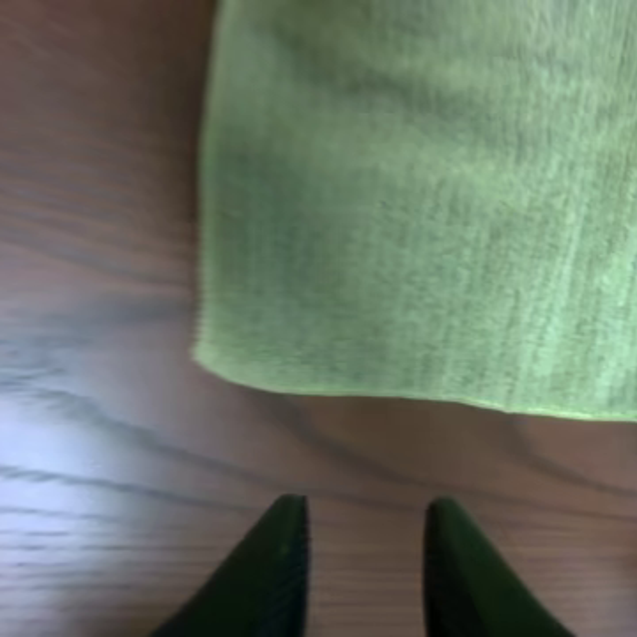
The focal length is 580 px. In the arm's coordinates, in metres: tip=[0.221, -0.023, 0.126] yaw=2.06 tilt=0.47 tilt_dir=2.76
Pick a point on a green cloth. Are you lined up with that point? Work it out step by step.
Green cloth: at (501, 168)
Where the gripper would land: (231, 352)
Offset right in the picture: about 0.116 m
Offset up in the picture: about 0.074 m
Picture right, in the arm's axes = (cos(yaw), sin(yaw)) = (cos(2.06), sin(2.06)) = (-0.470, 0.883)
Picture up, in the arm's axes = (-sin(yaw), cos(yaw)) = (-0.883, -0.470)
Move = offset right * picture right + offset up * picture up = 0.116 * (-0.470, 0.883) + 0.074 * (-0.883, -0.470) = (-0.120, 0.068) m
Target = tip + move = (0.221, -0.023) + (-0.120, 0.068) = (0.101, 0.045) m
Length of the move = sqrt((-0.120)^2 + 0.068^2) = 0.138 m
Lined up (within 0.02 m)? 0.138 >= 0.02, so no
